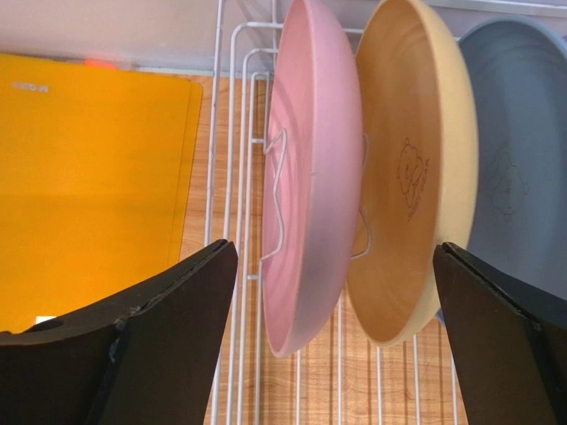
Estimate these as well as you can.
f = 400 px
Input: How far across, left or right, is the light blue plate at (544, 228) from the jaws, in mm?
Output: right by 108 millimetres
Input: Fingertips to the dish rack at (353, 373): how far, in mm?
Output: 207 millimetres
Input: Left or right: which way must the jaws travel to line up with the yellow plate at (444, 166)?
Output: right
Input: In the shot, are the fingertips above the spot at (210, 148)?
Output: no
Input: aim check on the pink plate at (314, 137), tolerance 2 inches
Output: yes
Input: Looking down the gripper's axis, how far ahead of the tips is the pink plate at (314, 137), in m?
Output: 0.030 metres
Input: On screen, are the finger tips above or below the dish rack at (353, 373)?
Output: above
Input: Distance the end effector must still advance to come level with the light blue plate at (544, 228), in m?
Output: 0.036 metres
